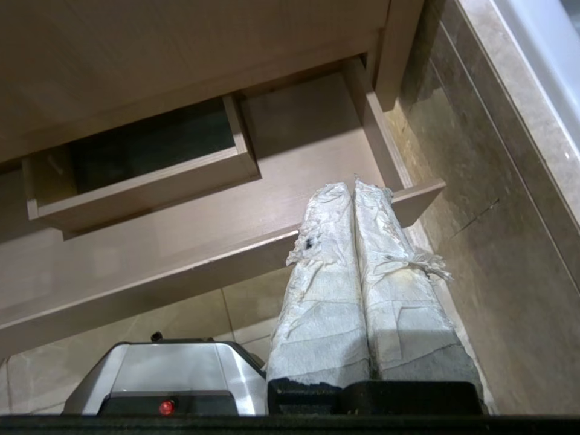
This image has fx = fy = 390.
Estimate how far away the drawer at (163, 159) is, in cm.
72.3
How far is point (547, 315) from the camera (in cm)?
57.9
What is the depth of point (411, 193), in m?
0.59
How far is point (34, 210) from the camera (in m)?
0.70
